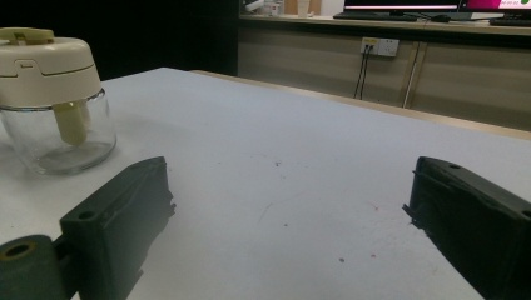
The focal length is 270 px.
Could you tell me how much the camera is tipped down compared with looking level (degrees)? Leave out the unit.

29

